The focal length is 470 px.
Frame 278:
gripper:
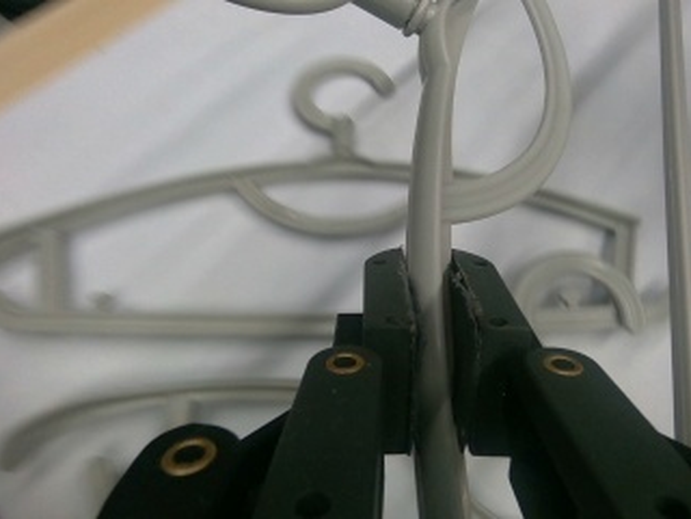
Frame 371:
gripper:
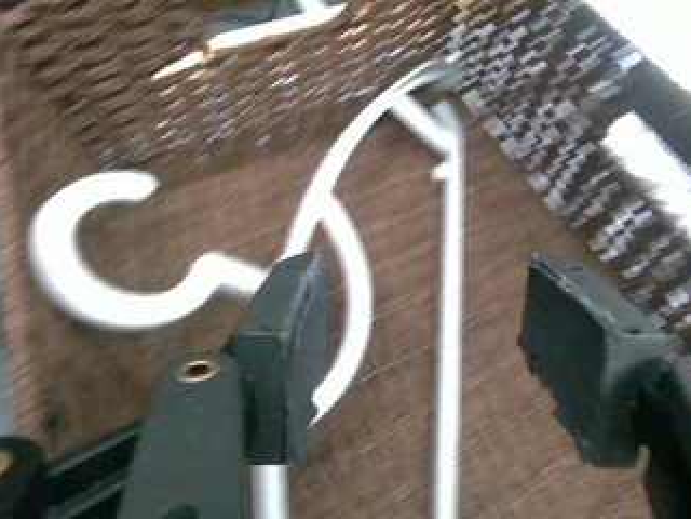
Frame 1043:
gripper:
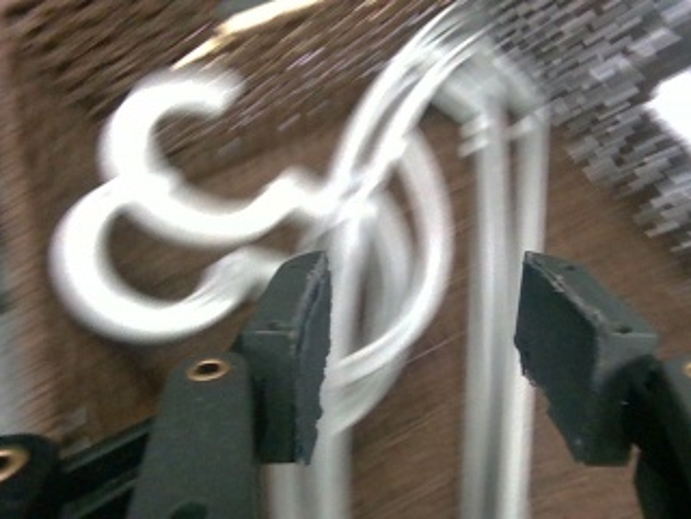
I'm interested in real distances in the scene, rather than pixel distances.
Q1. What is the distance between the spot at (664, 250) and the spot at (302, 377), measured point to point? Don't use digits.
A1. Twenty-five centimetres

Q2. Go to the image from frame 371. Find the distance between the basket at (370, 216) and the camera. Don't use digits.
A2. Twenty-nine centimetres

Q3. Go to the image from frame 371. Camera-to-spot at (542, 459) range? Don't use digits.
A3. Twenty-three centimetres

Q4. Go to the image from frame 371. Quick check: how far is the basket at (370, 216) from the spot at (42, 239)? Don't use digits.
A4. Seventeen centimetres

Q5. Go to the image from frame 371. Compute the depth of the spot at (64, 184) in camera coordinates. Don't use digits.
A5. Twenty-two centimetres

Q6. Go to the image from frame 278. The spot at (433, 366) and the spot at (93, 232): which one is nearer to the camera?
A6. The spot at (433, 366)

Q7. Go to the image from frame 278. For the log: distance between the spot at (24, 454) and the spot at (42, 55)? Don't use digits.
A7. Thirty centimetres

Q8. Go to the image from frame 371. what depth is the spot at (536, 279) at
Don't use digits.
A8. Nine centimetres

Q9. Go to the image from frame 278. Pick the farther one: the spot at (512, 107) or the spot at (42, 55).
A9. The spot at (42, 55)

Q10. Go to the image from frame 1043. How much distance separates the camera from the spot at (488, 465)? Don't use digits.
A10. Twenty-two centimetres

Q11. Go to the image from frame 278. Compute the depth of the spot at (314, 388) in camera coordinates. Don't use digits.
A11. Seven centimetres

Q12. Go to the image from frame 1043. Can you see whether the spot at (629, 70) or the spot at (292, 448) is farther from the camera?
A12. The spot at (629, 70)

